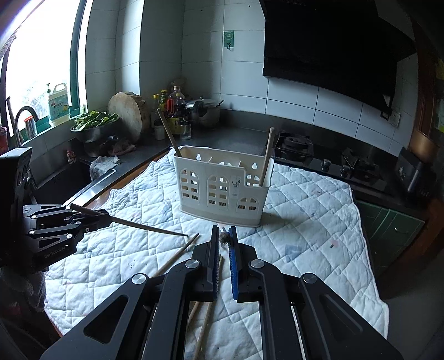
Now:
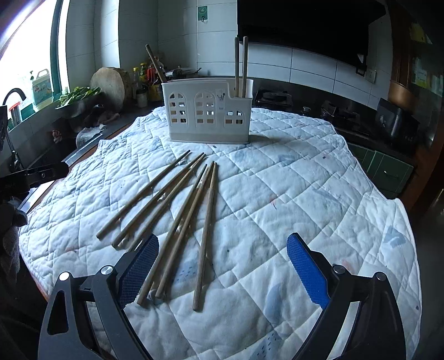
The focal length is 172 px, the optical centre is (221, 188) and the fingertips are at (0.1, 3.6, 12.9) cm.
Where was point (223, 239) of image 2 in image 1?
[216, 339]
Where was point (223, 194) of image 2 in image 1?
[223, 296]
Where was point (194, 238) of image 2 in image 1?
[193, 334]
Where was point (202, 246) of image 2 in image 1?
[199, 341]
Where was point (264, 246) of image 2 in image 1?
[247, 348]
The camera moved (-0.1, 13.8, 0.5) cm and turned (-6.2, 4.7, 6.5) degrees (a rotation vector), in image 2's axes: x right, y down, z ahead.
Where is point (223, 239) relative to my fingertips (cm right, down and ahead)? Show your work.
Same point in image 1: (216, 339)
Lens distortion: too large to triangulate
Depth ≈ 19.1 cm
Right of the camera ≈ 0.3 cm
Down from the camera ≈ 5.8 cm
From the fingertips = (right, down, depth) - fingertips = (0.3, 5.8, 19.1) - (0.1, 3.6, 12.9) = (0.2, 2.2, 6.2) cm
If I closed now, would that point be between the fingertips? no
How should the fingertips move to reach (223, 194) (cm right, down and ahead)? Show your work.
Same point in image 1: (223, 296)
Lens distortion: too large to triangulate
Depth ≈ 24.7 cm
Right of the camera = (x - centre x) × depth / focal length = (223 - 221) × 24.7 / 172 = 0.3 cm
Down from the camera = (y - centre y) × depth / focal length = (194 - 188) × 24.7 / 172 = 0.9 cm
From the fingertips = (right, down, depth) - fingertips = (0.3, 0.9, 24.7) - (0.1, 3.6, 12.9) = (0.2, -2.7, 11.8) cm
If I closed now, would that point be between the fingertips? no
